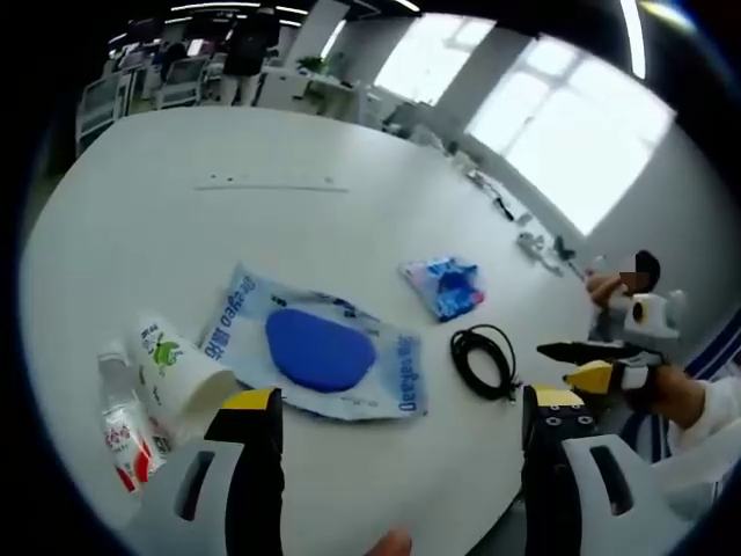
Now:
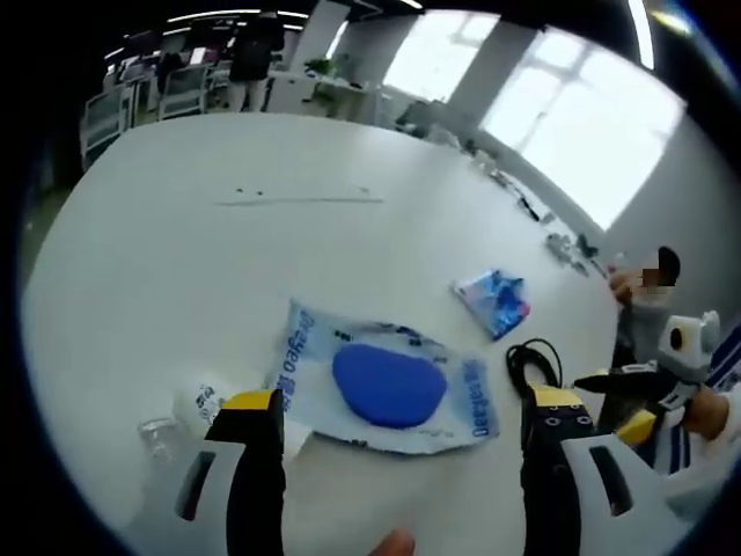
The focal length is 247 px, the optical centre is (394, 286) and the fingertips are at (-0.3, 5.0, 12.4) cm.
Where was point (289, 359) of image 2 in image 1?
[226, 314]
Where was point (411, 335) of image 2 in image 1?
[346, 307]
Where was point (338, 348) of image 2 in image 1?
[273, 311]
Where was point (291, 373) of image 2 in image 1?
[226, 327]
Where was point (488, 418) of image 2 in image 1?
[415, 393]
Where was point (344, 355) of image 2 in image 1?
[277, 318]
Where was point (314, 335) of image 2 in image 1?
[251, 297]
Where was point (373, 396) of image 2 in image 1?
[300, 358]
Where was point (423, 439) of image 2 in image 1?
[344, 405]
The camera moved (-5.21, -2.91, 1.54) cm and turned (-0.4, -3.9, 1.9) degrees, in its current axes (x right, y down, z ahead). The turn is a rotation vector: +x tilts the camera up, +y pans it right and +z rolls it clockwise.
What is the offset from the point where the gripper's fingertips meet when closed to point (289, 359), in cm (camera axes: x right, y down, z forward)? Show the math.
Match in image 1: (226, 314)
Lens distortion: large, but it mostly cancels out here
Corrected for the turn = (226, 314) rotated by (0.4, 3.9, -1.9) degrees = (251, 316)
Parallax in y = 316 - 359 = -43 px
Pixels from centre = 316 - 286 = 30 px
Depth = (focal length * move down - pixels from centre * move ahead) / parallax = (247 * (-2.91) - 30 * 1.54) / (-43) = (-718.77 - 46.2) / (-43) = -764.97 / (-43) = 17.8 cm
Right of the camera ≈ -8.4 cm
Down from the camera ≈ 5.8 cm
Offset = (right, down, depth) - fingertips = (-8.4, 5.8, 17.8) - (-0.3, 5.0, 12.4) = (-8.1, 0.8, 5.4) cm
Between the fingers? no
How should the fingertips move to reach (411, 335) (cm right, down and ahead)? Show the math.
Match in image 1: (346, 307)
Lens distortion: small
Corrected for the turn = (346, 307) rotated by (0.4, 3.9, -1.9) degrees = (364, 306)
Parallax in x = 364 - 411 = -47 px
Pixels from centre = 364 - 394 = -30 px
Depth = (focal length * move right - pixels from centre * move ahead) / parallax = (247 * (-5.21) - (-30) * 1.54) / (-47) = (-1286.87 - (-46.2)) / (-47) = -1240.67 / (-47) = 26.4 cm
Right of the camera = (x - centre x) * depth / focal length = (411 - 394) * 26.4 / 247 = 1.8 cm
Down from the camera = (y - centre y) * depth / focal length = (335 - 286) * 26.4 / 247 = 5.2 cm
Offset = (right, down, depth) - fingertips = (1.8, 5.2, 26.4) - (-0.3, 5.0, 12.4) = (2.1, 0.2, 14.0) cm
Between the fingers? no
